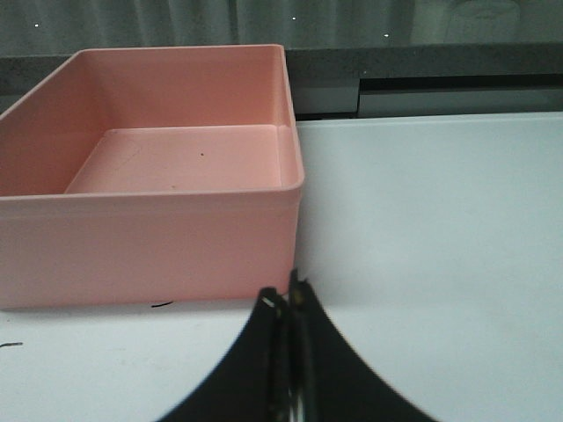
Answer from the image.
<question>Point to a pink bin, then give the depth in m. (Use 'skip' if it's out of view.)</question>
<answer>(177, 224), 0.269 metres</answer>
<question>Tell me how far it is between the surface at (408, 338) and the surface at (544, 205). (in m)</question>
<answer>0.222 metres.</answer>
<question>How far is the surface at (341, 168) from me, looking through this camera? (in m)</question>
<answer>0.476 metres.</answer>
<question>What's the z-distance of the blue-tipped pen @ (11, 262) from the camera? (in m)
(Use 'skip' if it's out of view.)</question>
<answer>skip</answer>
